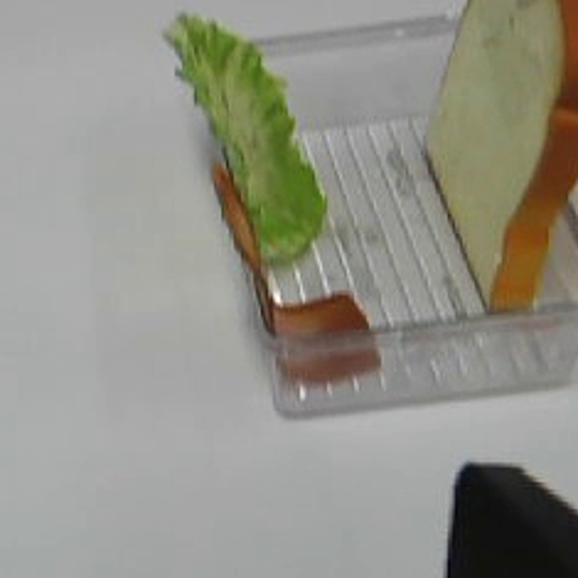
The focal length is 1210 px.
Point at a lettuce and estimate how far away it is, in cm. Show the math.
Position in the image: (242, 102)
Edge pixels: (204, 21), (307, 244)
Apparent size = sqrt((307 - 204)^2 + (244 - 21)^2) = 246 px
True size: about 11.2 cm
Distance from the camera = focal length * true size / apparent size = 1210 * 11.2 / 246 = 55.1 cm
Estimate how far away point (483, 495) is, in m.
0.110
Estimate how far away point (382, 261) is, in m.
0.539
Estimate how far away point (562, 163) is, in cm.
46.0
